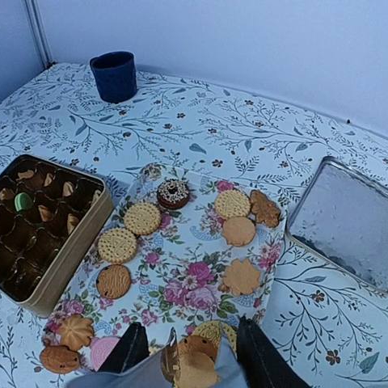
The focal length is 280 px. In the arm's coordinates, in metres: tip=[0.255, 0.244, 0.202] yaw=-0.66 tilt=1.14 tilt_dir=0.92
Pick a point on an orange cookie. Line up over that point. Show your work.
Orange cookie: pixel (195, 377)
Going straight down, the gripper lands at: (197, 365)
Gap right in the image ~ -0.003 m
Gap up in the image ~ -0.011 m
Image right, in the arm's axes = (cos(yaw), sin(yaw)) = (cos(-0.66), sin(-0.66)) = (0.790, -0.613)
Image up, in the arm's axes = (-sin(yaw), cos(yaw)) = (0.613, 0.790)
Move = gap right * image right + gap up * image up = -0.003 * (0.790, -0.613) + (-0.011) * (0.613, 0.790) = (-0.009, -0.007) m
Goal = tip + move = (0.255, 0.244) + (-0.009, -0.007) = (0.246, 0.237) m
Length of the move = sqrt((-0.009)**2 + (-0.007)**2) = 0.011 m
Lined up before moving (within 0.02 m)? 0.011 < 0.02, so yes
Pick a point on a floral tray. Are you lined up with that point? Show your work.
Floral tray: pixel (196, 279)
Going straight down, the gripper lands at: (197, 365)
Gap right in the image ~ 0.001 m
Gap up in the image ~ 0.100 m
Image right, in the arm's axes = (cos(yaw), sin(yaw)) = (cos(-0.66), sin(-0.66)) = (0.790, -0.613)
Image up, in the arm's axes = (-sin(yaw), cos(yaw)) = (0.613, 0.790)
Move = gap right * image right + gap up * image up = 0.001 * (0.790, -0.613) + 0.100 * (0.613, 0.790) = (0.062, 0.078) m
Goal = tip + move = (0.255, 0.244) + (0.062, 0.078) = (0.317, 0.322) m
Length of the move = sqrt(0.062**2 + 0.078**2) = 0.100 m
Lined up (within 0.02 m)? 0.100 >= 0.02, so no
